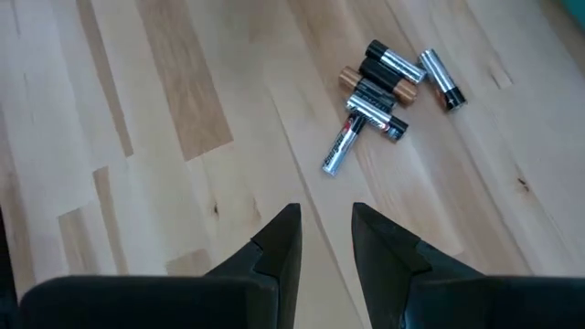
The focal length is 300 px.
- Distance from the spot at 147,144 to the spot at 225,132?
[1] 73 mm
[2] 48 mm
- 1
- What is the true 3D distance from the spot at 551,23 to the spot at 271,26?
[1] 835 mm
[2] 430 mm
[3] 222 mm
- 3
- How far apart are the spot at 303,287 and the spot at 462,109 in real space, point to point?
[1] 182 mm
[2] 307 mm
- 1
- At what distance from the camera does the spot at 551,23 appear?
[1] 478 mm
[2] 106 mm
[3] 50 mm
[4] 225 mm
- 4
